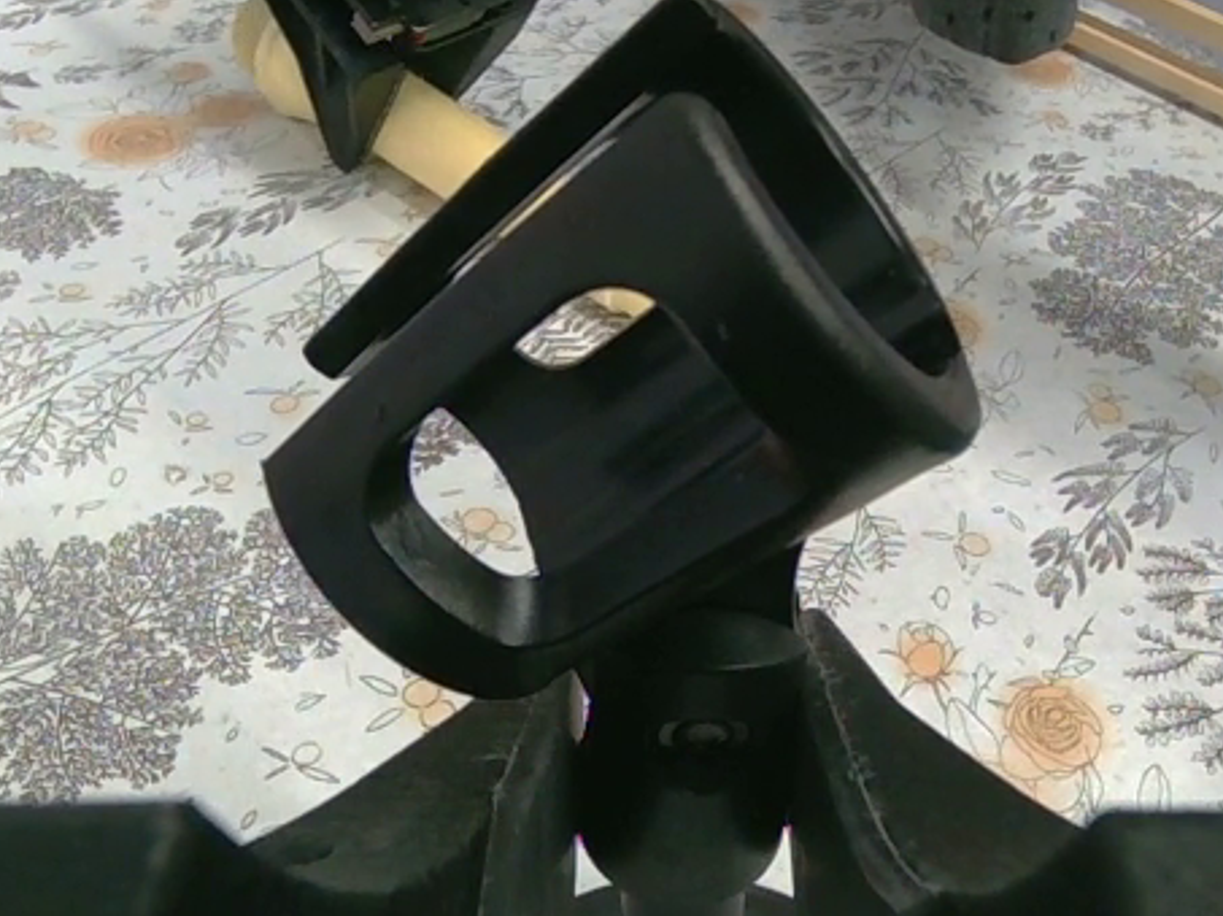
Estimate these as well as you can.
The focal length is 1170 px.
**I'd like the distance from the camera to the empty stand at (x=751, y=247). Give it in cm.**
7.0 cm.

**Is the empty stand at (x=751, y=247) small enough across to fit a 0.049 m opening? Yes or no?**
Yes.

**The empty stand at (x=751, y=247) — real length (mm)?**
53 mm.

